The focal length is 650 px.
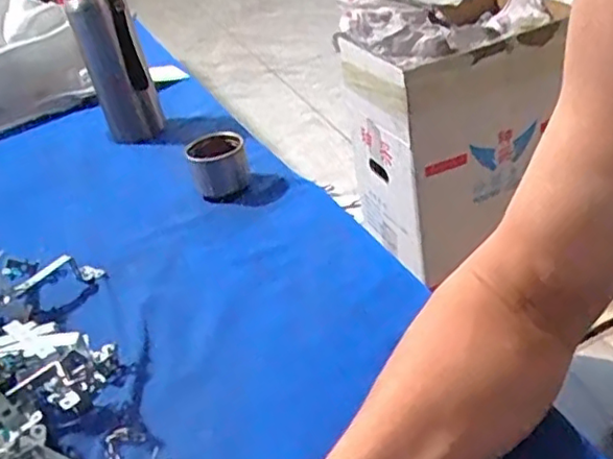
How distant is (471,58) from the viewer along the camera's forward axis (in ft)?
3.62

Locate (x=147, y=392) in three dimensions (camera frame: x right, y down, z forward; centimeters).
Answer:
(-11.7, 12.0, 48.2)

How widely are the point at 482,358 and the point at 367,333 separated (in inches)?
5.78

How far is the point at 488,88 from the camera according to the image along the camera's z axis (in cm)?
113.7

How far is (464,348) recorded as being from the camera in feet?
1.25

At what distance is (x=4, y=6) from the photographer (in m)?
1.00

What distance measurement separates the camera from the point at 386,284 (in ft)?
1.82

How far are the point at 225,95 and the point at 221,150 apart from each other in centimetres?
189.1

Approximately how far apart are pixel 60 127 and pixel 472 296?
735mm

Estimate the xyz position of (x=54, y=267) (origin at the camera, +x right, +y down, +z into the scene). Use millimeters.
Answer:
(-224, 34, 583)

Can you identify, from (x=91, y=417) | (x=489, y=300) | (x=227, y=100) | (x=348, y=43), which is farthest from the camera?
(x=227, y=100)

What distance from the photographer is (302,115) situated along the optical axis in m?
2.46

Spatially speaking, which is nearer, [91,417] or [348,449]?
[348,449]

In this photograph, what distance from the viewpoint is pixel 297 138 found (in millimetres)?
2271

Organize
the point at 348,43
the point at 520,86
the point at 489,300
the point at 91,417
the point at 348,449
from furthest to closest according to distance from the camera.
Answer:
the point at 348,43
the point at 520,86
the point at 91,417
the point at 489,300
the point at 348,449

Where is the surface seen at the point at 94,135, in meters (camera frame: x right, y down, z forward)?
(-0.325, -0.145, 1.003)

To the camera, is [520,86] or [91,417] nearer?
[91,417]

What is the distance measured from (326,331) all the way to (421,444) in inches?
7.35

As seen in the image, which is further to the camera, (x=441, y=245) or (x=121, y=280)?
(x=441, y=245)

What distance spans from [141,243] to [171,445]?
248 millimetres

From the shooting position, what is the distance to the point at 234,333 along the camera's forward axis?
53.4cm

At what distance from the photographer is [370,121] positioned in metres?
1.27

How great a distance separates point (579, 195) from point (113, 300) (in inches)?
15.48
